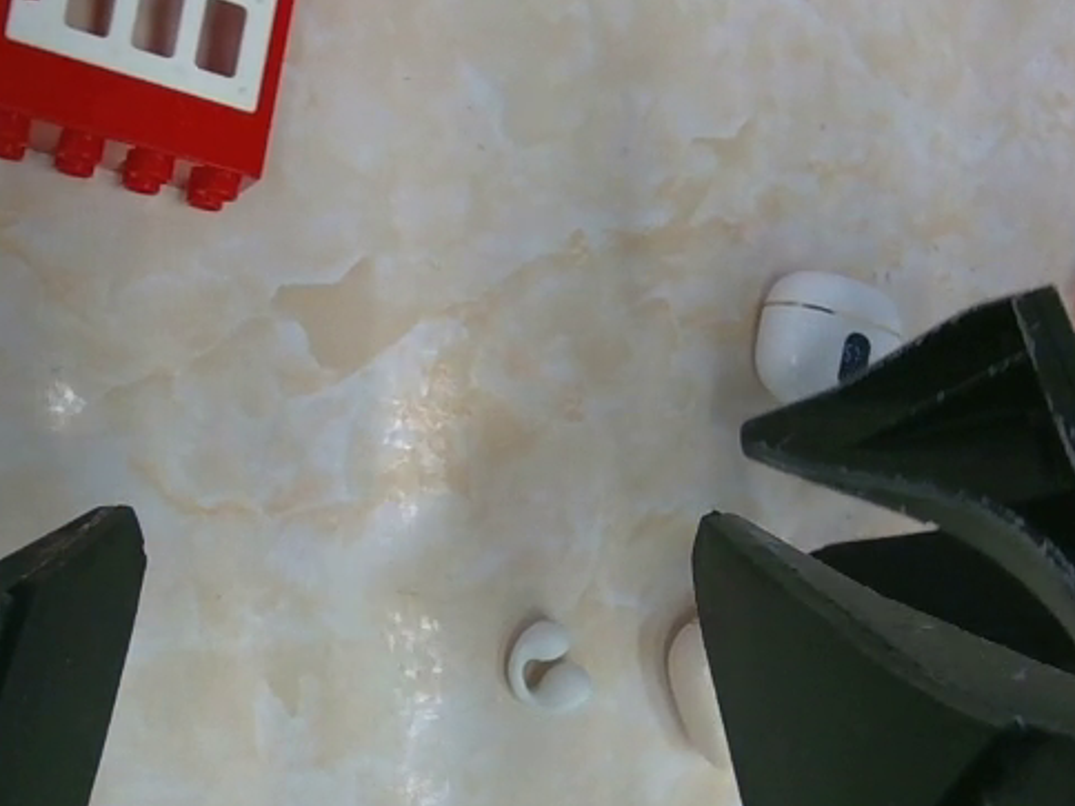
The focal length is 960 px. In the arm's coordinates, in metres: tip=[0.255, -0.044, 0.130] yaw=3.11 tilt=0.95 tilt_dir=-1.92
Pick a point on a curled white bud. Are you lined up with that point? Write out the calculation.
Curled white bud: pixel (545, 667)
Where the gripper would land if it went straight down: (235, 490)
Error right in the picture ~ 0.096 m
Error up in the picture ~ -0.057 m
Picture right, in the arm's axes = (cos(yaw), sin(yaw)) = (cos(3.11), sin(3.11)) = (-1.000, 0.032)
Picture up, in the arm's axes = (-sin(yaw), cos(yaw)) = (-0.032, -1.000)
Move = error right * picture right + error up * picture up = 0.096 * (-1.000, 0.032) + (-0.057) * (-0.032, -1.000) = (-0.094, 0.060) m
New position = tip + move = (0.255, -0.044) + (-0.094, 0.060) = (0.161, 0.016) m
Distance to move = sqrt((-0.094)**2 + 0.060**2) = 0.112 m
Lined up (within 0.02 m)? 0.112 >= 0.02, so no
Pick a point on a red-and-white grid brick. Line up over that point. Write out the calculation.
Red-and-white grid brick: pixel (143, 25)
Where the gripper would land if it went straight down: (235, 490)
Error right in the picture ~ -0.030 m
Error up in the picture ~ 0.106 m
Picture right, in the arm's axes = (cos(yaw), sin(yaw)) = (cos(3.11), sin(3.11)) = (-1.000, 0.032)
Picture up, in the arm's axes = (-sin(yaw), cos(yaw)) = (-0.032, -1.000)
Move = error right * picture right + error up * picture up = -0.030 * (-1.000, 0.032) + 0.106 * (-0.032, -1.000) = (0.027, -0.107) m
New position = tip + move = (0.255, -0.044) + (0.027, -0.107) = (0.282, -0.151) m
Distance to move = sqrt(0.027**2 + (-0.107)**2) = 0.110 m
Lined up before the move (within 0.02 m)? 0.110 >= 0.02, so no
